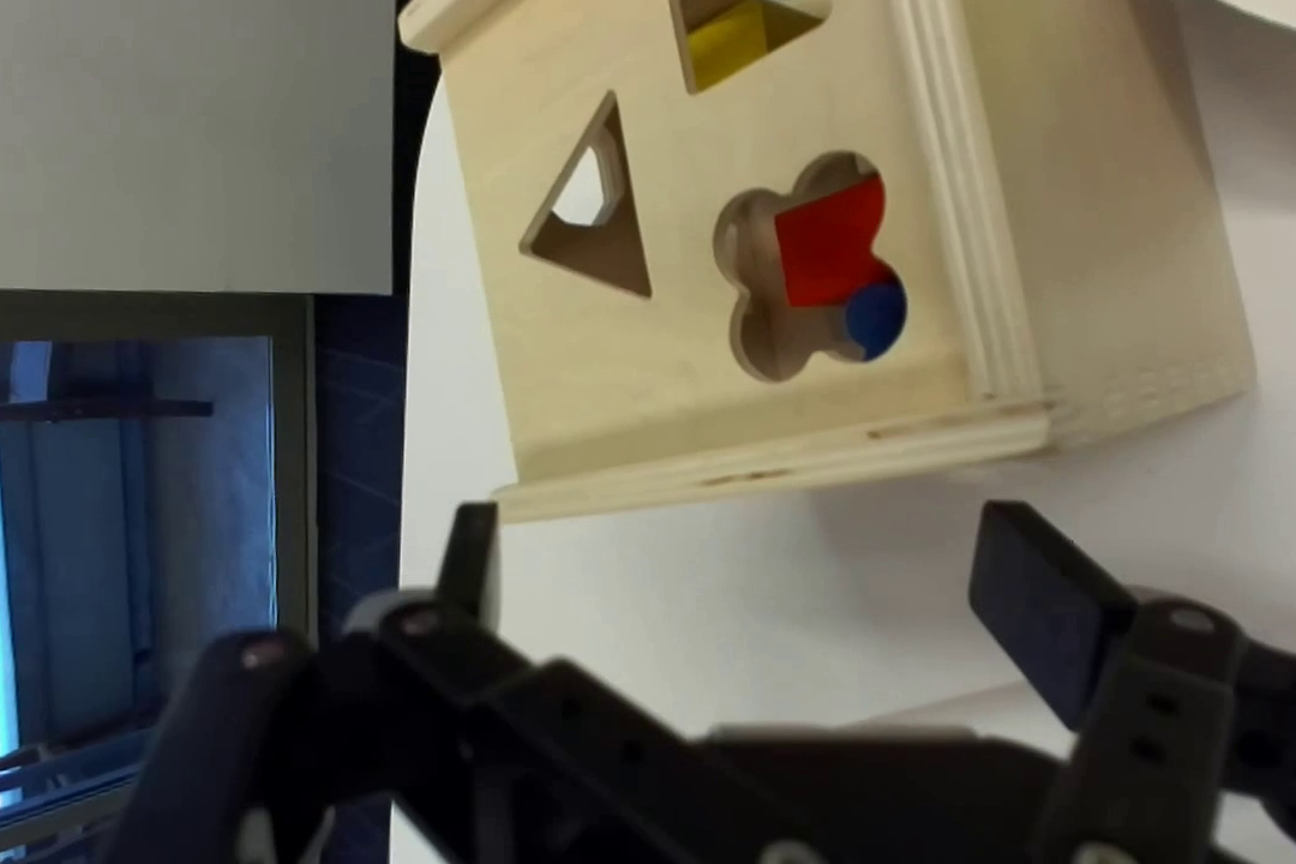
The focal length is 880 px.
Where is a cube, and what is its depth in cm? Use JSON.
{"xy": [682, 348], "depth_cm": 18.5}
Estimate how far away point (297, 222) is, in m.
1.992
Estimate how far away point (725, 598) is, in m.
0.353
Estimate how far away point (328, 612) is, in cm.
241.1
